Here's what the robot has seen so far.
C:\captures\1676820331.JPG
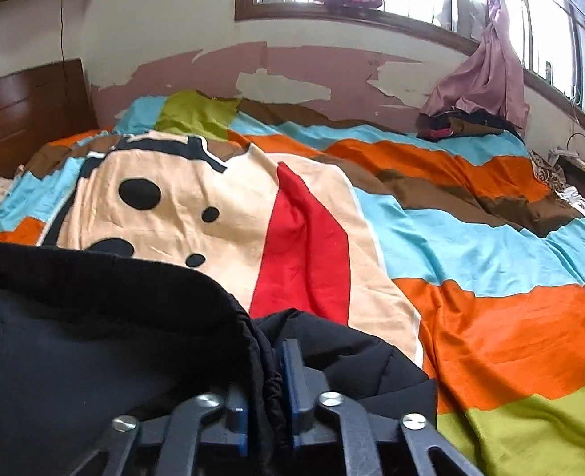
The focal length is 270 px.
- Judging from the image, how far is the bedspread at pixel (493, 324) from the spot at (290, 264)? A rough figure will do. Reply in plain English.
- 0.28 metres
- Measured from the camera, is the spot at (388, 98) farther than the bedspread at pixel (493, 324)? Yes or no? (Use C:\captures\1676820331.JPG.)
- yes
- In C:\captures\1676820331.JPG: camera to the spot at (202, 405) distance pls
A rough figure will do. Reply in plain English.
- It's roughly 0.07 metres from the lens.
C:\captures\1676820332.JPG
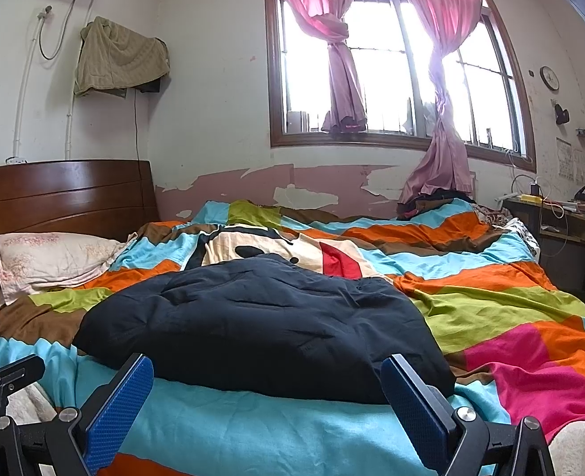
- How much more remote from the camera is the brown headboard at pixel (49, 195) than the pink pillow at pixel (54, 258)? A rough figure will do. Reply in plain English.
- Roughly 0.26 metres.
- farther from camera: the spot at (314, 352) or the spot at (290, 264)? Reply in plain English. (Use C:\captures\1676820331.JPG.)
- The spot at (290, 264) is further.
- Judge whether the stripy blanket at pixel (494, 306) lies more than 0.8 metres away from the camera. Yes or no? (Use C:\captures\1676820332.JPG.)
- no
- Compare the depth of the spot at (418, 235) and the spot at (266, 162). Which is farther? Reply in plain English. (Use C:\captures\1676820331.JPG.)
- The more distant is the spot at (266, 162).
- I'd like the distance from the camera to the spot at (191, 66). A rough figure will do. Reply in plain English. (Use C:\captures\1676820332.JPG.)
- The spot at (191, 66) sits about 1.56 metres away.
